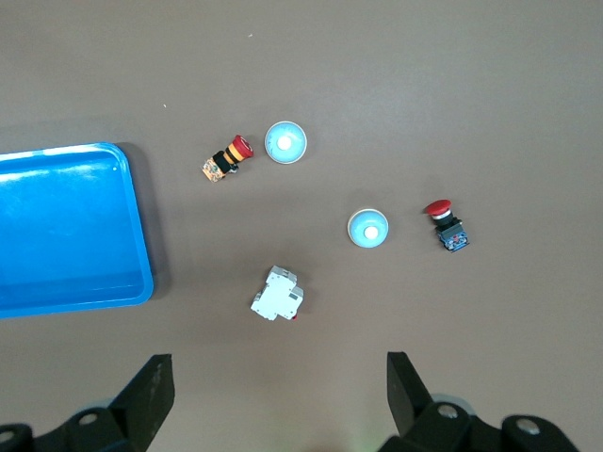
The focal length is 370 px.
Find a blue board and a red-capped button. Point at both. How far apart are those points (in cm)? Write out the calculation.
Blue board: at (73, 250), depth ~ 60.6 cm
Red-capped button: at (438, 207), depth ~ 56.0 cm
Gap across the image ~ 59.6 cm
Depth gap = 60.6 - 56.0 = 4.6 cm
Straight-line distance = sqrt(gap across the image**2 + depth gap**2) = sqrt(59.6**2 + 4.6**2) = 59.8 cm
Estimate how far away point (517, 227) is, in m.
0.587
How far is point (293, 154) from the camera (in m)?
0.541
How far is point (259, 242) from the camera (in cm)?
60.3
